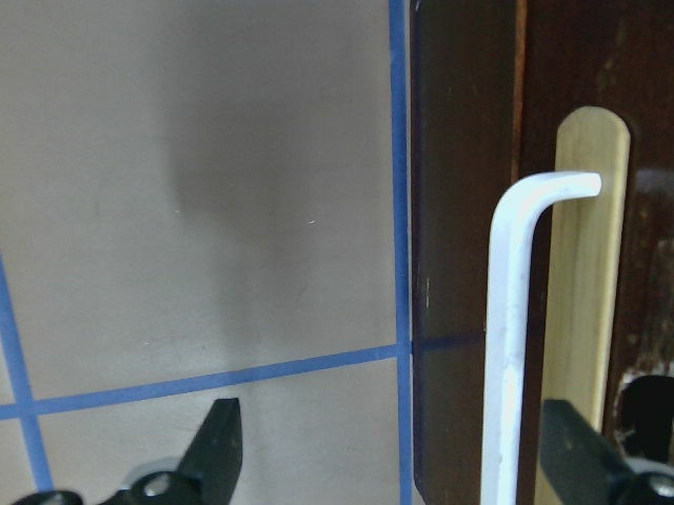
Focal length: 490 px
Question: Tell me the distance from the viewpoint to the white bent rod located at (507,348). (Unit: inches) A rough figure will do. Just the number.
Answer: 6

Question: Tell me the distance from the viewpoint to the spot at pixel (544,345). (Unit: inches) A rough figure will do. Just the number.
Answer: 7

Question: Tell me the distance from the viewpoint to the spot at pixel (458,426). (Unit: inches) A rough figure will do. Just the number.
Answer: 11

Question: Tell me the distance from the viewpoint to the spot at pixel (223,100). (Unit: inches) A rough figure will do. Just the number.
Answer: 11

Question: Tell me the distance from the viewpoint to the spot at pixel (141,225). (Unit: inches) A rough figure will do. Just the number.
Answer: 11

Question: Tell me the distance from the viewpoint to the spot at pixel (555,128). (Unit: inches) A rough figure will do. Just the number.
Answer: 7

